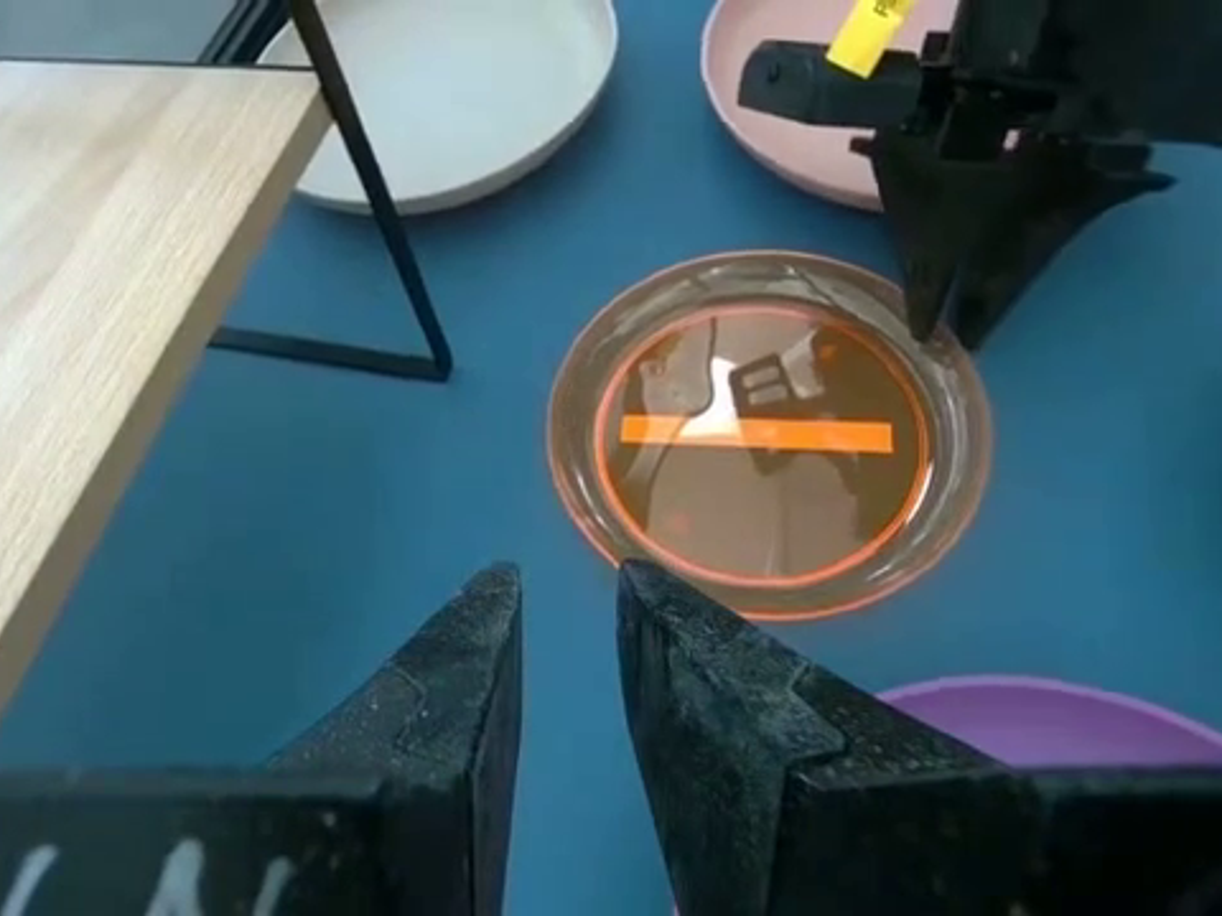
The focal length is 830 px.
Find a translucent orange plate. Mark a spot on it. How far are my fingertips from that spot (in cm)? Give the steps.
Where the fingertips would meet: at (574, 611), depth ≈ 11.0 cm
Translucent orange plate: at (772, 431), depth ≈ 31.4 cm
Forward = object depth - fingertip depth = 31.4 - 11.0 = 20.4 cm
Right of the fingertips ≈ 9.4 cm
Down from the fingertips ≈ -3.3 cm
Straight-line distance = √(forward² + right² + down²) = √(20.4² + 9.4² + (-3.3)²) = 22.7 cm
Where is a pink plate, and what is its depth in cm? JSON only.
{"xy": [805, 151], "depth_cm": 36.9}
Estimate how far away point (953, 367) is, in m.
0.310
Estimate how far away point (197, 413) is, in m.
0.379
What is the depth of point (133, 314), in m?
0.209
